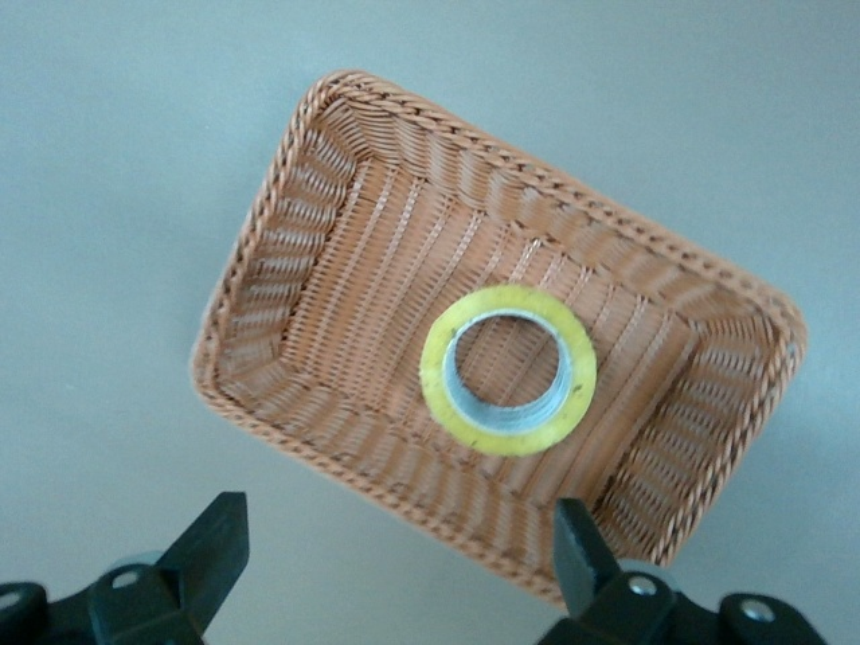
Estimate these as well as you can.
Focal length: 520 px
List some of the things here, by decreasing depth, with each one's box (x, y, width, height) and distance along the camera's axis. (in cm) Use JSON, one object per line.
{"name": "brown wicker basket", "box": [194, 71, 612, 531], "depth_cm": 37.9}
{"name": "yellow tape roll", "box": [421, 285, 176, 171], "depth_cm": 33.8}

